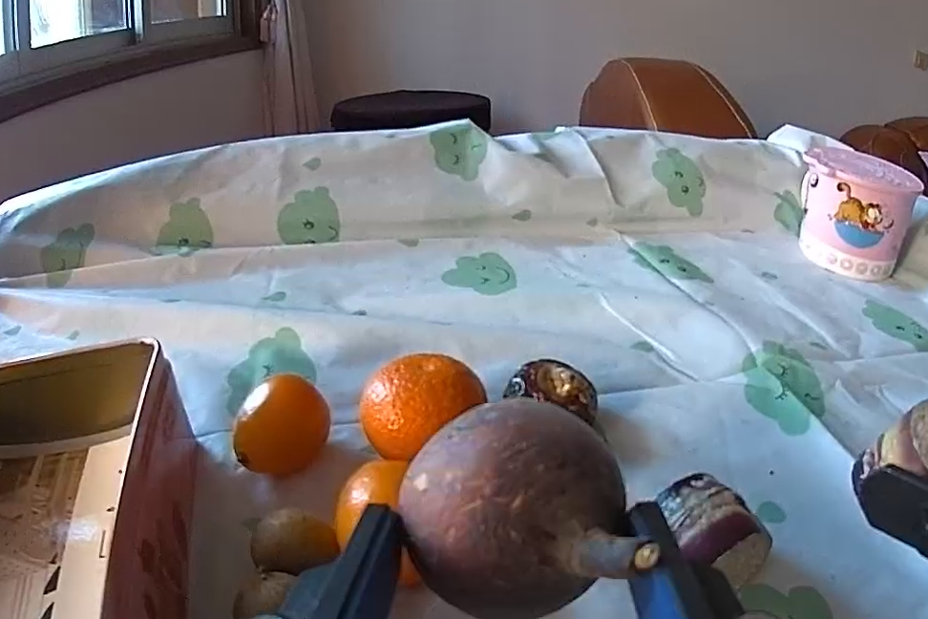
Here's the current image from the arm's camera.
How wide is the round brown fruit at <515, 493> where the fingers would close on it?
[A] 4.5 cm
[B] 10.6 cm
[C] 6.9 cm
[A] 4.5 cm
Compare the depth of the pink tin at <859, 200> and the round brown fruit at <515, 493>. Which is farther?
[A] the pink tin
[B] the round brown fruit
[A] the pink tin
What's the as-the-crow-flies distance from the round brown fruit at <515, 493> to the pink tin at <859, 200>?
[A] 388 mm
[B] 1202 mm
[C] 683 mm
[A] 388 mm
